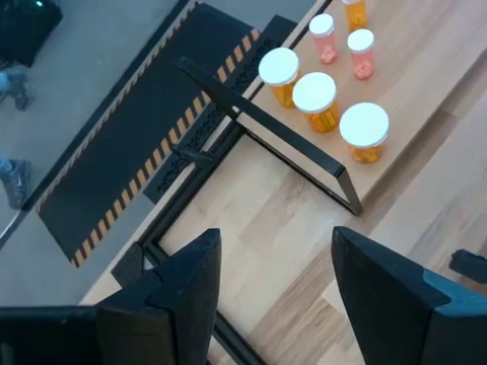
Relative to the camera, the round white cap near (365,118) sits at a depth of 31 centimetres.
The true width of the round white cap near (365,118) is 4 centimetres.
